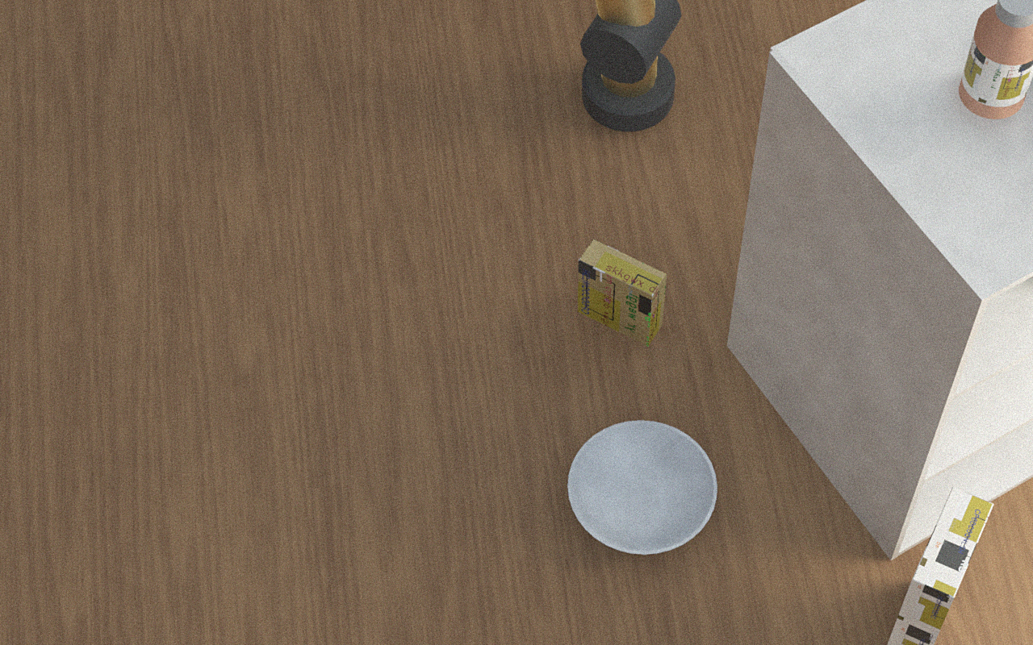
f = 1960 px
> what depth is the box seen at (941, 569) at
Around 1.54 m.
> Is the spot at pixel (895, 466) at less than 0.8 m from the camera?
No.
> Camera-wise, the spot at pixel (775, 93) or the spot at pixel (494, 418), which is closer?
The spot at pixel (775, 93).
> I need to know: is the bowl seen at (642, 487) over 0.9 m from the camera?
Yes.
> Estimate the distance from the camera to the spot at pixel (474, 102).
Around 2.02 m.
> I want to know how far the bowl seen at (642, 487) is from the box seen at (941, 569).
Around 0.33 m.
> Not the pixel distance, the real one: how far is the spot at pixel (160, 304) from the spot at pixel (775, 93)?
Around 0.69 m.
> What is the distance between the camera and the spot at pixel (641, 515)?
Around 1.77 m.
